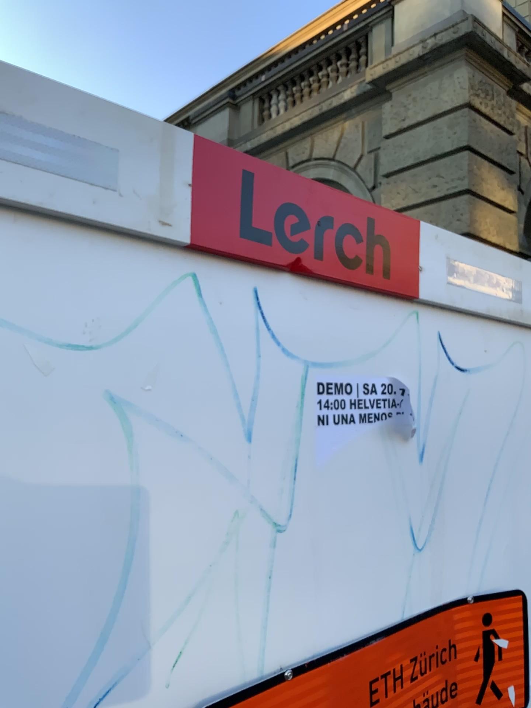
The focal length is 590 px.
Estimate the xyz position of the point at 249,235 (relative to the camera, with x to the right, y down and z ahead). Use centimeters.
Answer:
(-2, -16, 85)

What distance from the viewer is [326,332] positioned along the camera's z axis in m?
0.96

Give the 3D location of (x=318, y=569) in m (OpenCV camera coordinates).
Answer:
(0.08, 0.34, 0.91)

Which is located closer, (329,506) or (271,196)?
(271,196)

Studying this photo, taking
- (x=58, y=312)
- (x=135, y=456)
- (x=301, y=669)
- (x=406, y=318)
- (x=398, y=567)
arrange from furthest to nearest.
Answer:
1. (x=406, y=318)
2. (x=398, y=567)
3. (x=301, y=669)
4. (x=135, y=456)
5. (x=58, y=312)

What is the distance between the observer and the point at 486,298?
1248mm

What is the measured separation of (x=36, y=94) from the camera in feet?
2.08

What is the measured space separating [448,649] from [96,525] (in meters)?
0.79

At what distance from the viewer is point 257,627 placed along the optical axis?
0.82m

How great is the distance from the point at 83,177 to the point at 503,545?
1121mm

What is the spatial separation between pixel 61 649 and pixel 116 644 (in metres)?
0.07

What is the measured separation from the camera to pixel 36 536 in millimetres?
634

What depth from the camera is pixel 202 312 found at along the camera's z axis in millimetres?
802

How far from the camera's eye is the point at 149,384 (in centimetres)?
74

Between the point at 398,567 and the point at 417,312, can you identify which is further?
the point at 417,312

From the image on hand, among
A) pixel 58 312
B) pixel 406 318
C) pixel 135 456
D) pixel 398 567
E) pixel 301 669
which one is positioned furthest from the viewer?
pixel 406 318

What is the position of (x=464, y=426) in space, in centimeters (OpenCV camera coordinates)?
(41, 16, 123)

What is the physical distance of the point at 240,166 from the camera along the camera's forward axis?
2.68 feet

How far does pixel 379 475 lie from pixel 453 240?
530mm

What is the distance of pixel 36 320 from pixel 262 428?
1.16 feet

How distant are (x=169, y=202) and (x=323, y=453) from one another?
450mm

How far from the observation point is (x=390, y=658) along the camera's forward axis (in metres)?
1.00
